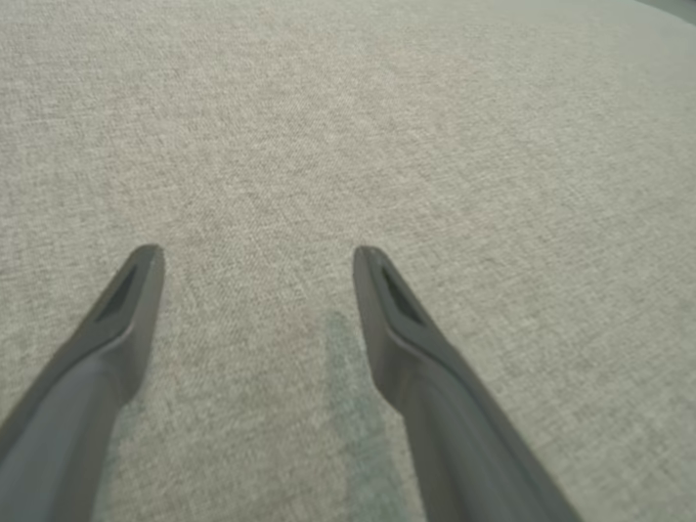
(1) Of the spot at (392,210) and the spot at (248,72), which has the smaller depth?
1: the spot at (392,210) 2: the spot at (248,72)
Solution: 1
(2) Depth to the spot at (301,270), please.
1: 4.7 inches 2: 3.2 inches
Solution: 1
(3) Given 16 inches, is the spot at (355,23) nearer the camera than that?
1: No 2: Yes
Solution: 2
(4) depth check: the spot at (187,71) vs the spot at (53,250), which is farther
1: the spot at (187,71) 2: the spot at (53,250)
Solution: 1
